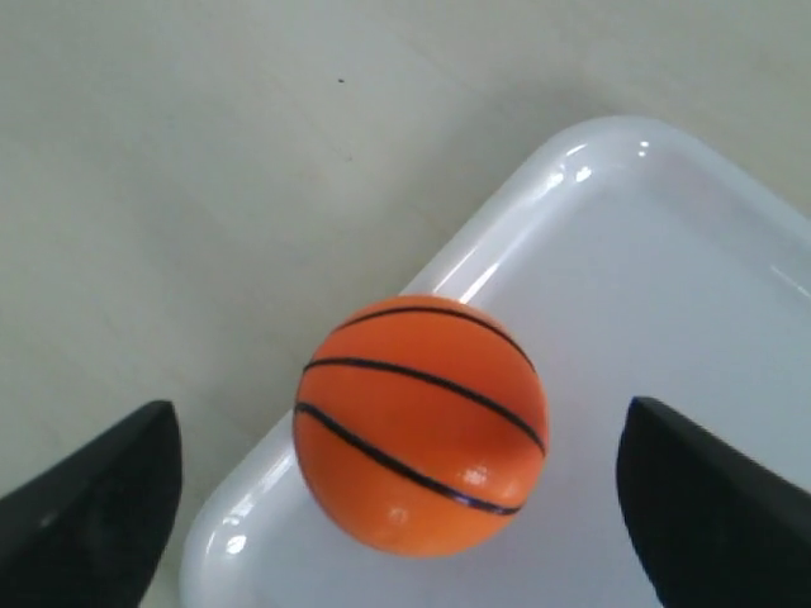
width of the orange ball = 2.1 in.
viewer distance to the white tray = 7.4 in.
